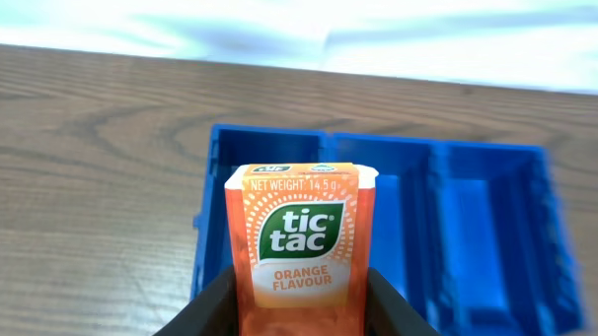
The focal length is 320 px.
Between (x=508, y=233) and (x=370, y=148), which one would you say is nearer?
(x=370, y=148)

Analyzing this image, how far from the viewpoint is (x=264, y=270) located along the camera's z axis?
7.4cm

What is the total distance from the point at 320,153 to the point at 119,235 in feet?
0.695

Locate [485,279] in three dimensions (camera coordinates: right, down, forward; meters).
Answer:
(0.190, 0.113, 0.324)

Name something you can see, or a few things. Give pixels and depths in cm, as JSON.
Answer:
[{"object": "white sheet", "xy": [283, 32], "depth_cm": 32.5}, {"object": "flat orange plastic mint box", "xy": [302, 238], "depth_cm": 7.2}, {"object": "blue plastic three-compartment tray", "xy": [489, 189], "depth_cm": 35.2}]

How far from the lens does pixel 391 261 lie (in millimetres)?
322

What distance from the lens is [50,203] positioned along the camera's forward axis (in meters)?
0.313

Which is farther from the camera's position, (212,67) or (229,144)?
(212,67)

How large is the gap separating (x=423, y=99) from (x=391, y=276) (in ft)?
0.726

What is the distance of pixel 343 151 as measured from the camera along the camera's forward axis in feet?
0.981

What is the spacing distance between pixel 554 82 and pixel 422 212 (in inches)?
11.00

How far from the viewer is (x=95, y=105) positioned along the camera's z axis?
0.354m

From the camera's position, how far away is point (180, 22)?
0.314m

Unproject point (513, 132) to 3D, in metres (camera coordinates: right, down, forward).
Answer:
(0.267, -0.044, 0.398)

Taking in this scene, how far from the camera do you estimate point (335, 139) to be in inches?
10.98

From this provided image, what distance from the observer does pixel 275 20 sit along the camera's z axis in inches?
12.26

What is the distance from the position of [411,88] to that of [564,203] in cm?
22.1
